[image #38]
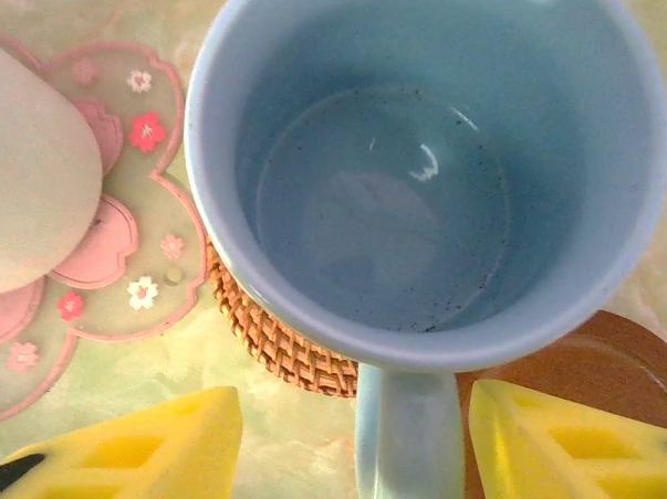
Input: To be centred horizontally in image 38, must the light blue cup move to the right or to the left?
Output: left
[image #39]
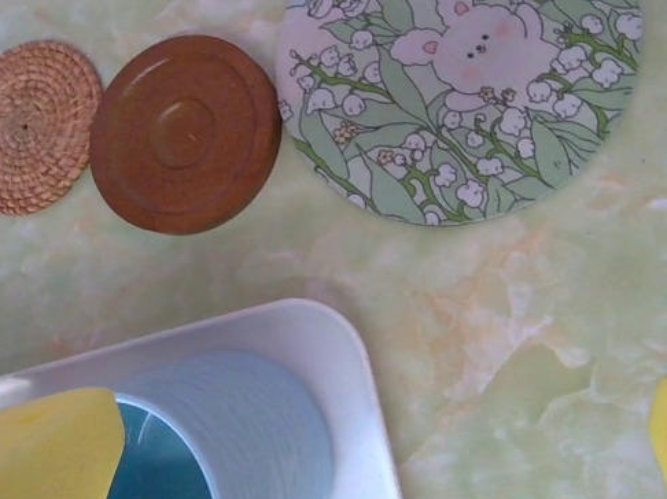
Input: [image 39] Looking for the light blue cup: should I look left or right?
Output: left
